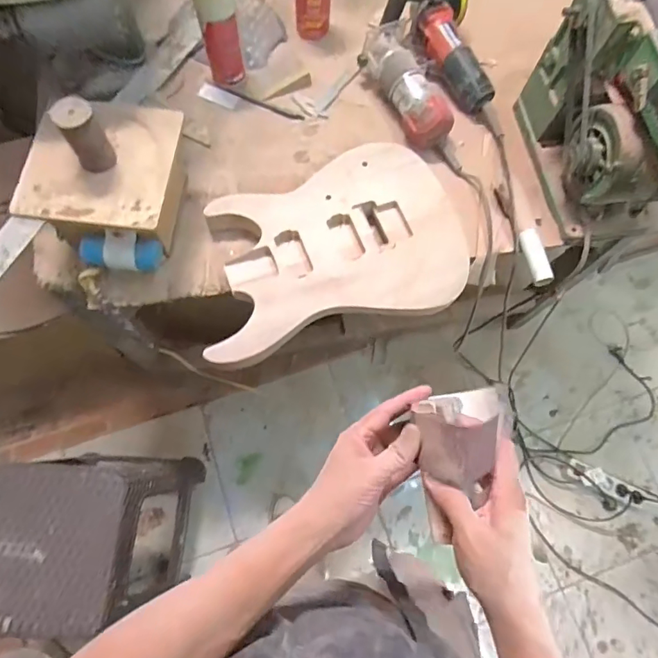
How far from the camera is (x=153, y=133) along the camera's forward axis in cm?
65.2

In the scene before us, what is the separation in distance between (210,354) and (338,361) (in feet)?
2.483

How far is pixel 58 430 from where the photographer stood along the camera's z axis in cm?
133.1

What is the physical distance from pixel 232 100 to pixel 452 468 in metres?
0.762

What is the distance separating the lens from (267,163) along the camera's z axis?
0.827m

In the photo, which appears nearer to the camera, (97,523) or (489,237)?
(489,237)

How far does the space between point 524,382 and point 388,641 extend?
116.3 centimetres

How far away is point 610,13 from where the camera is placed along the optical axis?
61.0 centimetres

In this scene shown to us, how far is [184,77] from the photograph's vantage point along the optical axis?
866 mm

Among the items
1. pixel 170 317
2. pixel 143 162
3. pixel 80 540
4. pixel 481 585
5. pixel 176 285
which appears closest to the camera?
pixel 481 585

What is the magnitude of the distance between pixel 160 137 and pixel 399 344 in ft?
3.021

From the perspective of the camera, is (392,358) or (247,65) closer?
(247,65)

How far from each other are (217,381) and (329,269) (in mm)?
741

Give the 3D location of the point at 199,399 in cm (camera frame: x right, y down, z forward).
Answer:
(-36.8, 20.2, 134.2)

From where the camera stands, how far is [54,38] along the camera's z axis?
1.974 feet

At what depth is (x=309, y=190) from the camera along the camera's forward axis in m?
0.760

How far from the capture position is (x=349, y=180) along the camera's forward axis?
0.762 meters

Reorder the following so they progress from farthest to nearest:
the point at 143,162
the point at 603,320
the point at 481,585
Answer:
the point at 603,320, the point at 143,162, the point at 481,585

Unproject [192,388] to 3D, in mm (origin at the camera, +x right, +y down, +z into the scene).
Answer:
(-384, 169, 1327)

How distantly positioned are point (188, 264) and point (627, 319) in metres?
1.378

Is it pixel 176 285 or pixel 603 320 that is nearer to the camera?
pixel 176 285

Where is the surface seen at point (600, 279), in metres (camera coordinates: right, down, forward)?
(0.846, -0.155, 1.469)

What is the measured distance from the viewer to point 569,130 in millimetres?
713
